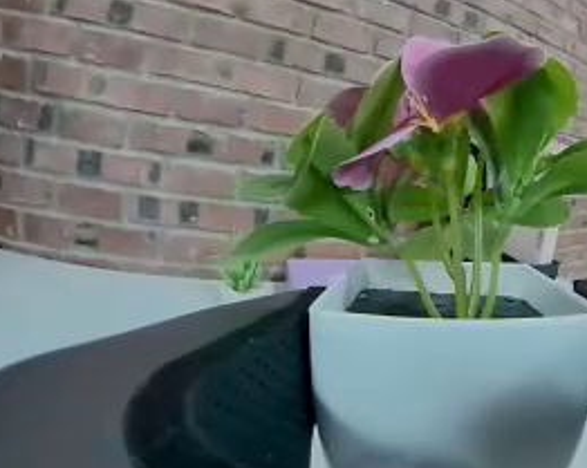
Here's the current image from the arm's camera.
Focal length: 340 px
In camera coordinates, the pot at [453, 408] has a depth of 2.9 inches.
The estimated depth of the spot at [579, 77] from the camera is 24.9 inches.
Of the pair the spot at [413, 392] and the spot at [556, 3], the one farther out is the spot at [556, 3].
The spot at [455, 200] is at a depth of 3.3 inches.
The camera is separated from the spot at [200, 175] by 23.6 inches.
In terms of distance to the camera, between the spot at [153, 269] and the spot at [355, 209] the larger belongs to the spot at [153, 269].
